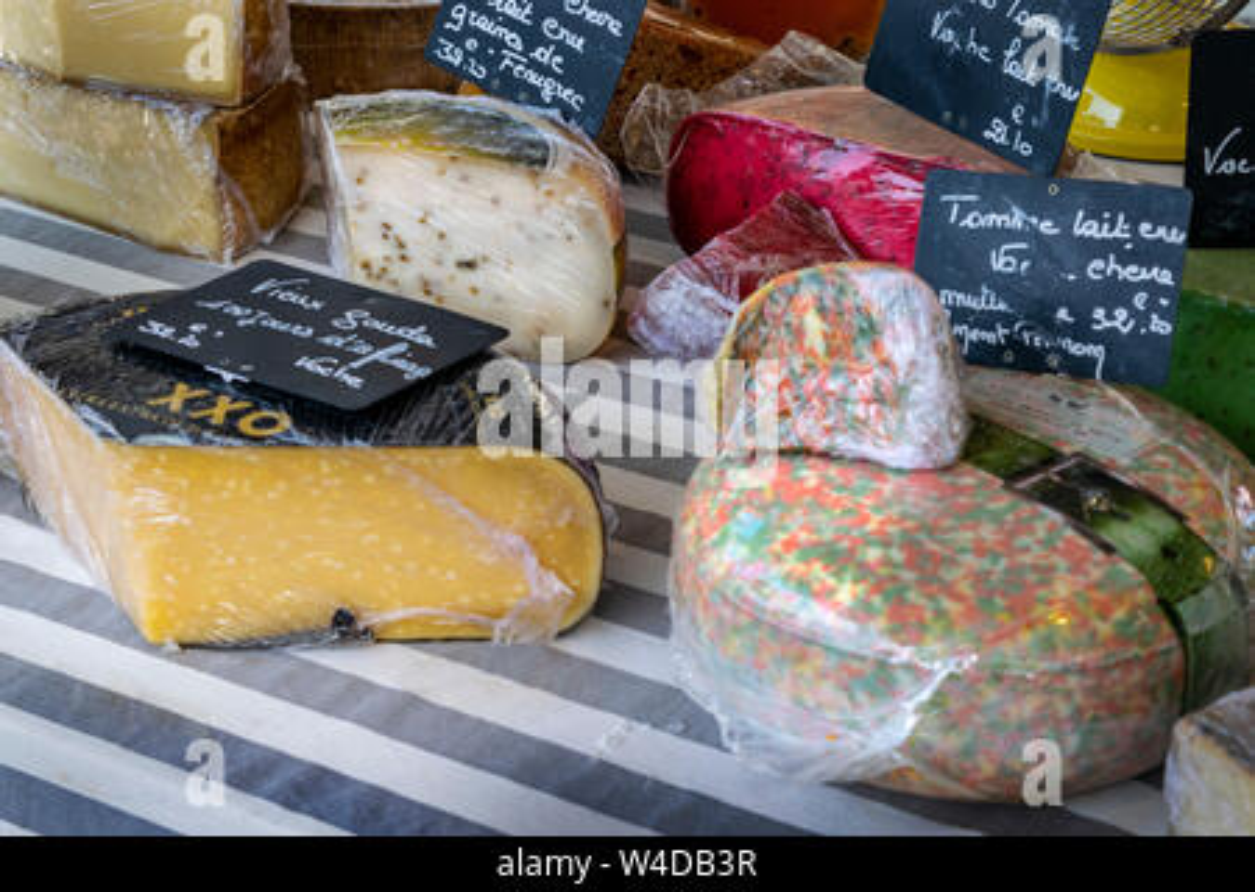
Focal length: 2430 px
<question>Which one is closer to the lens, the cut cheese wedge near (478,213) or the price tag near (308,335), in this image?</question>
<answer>The price tag</answer>
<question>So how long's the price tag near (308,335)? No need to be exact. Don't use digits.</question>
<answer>Fifteen centimetres</answer>
